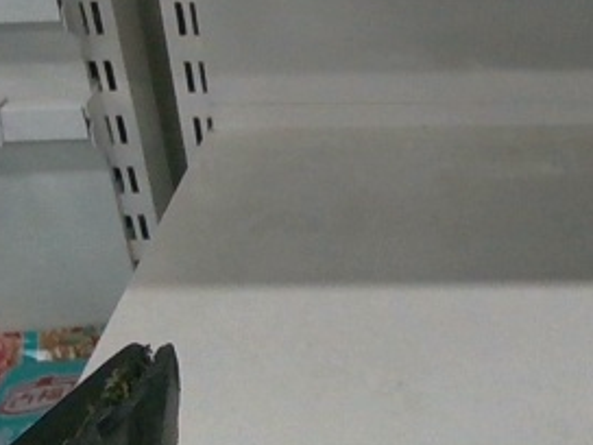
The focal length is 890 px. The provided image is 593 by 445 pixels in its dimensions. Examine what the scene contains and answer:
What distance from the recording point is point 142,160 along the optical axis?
29.69 inches

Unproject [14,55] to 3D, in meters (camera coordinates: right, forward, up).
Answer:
(-0.210, 0.700, 0.128)

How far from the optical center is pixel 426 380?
459 mm

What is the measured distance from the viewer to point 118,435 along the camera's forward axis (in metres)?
0.091

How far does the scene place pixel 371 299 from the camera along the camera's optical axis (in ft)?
1.715

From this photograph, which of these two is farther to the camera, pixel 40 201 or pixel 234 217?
pixel 40 201

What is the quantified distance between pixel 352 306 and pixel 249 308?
6.0 cm

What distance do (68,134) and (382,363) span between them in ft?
1.193

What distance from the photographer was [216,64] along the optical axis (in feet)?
2.271

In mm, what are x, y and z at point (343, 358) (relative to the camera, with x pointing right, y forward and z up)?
(26, 482, -73)

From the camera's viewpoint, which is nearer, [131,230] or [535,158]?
[535,158]

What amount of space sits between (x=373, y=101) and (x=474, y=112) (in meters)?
0.080

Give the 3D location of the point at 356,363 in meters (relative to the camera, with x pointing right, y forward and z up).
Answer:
(0.033, 0.478, -0.075)

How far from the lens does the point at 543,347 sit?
1.532ft

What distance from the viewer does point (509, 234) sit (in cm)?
56.0

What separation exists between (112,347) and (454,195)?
247 millimetres

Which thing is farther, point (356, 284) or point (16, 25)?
point (16, 25)

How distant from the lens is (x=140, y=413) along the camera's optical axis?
96 millimetres

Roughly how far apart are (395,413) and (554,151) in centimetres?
28.9

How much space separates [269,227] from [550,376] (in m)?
0.225

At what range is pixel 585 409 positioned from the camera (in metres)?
0.425
